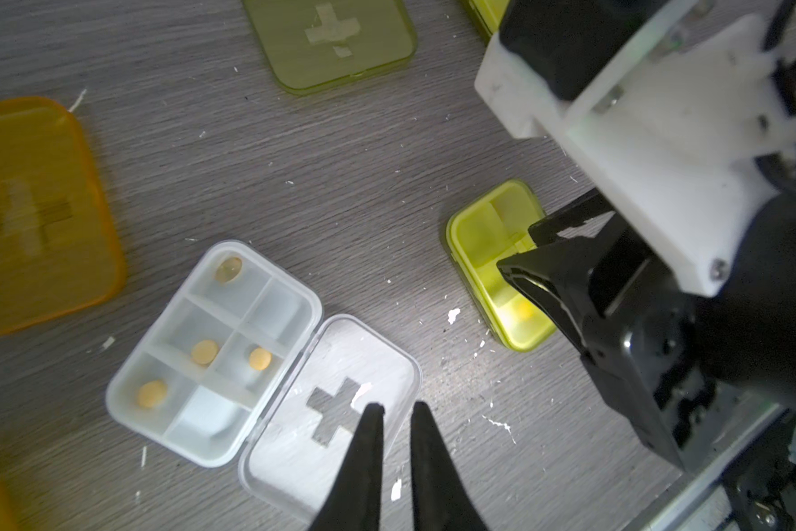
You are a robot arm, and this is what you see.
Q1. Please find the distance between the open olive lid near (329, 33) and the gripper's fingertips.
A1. Approximately 0.212 m.

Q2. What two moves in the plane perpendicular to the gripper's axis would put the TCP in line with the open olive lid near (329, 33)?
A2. 0.039 m to the left; 0.119 m up.

